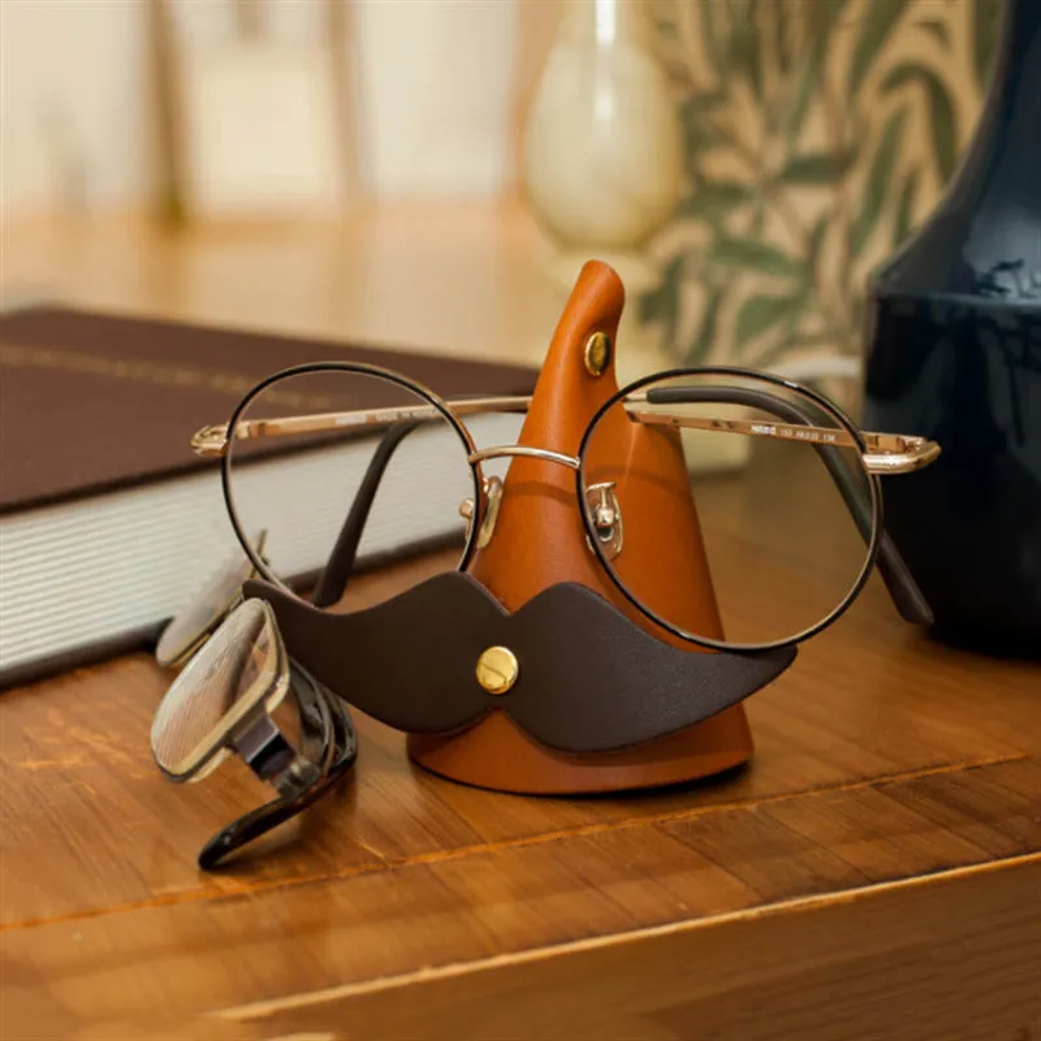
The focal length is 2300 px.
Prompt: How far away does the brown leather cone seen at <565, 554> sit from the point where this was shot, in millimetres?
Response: Depth: 357 mm.

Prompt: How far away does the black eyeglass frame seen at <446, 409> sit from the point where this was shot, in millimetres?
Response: Depth: 367 mm.

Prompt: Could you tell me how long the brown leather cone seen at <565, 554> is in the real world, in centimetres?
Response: I'd put the brown leather cone seen at <565, 554> at 8.3 cm.

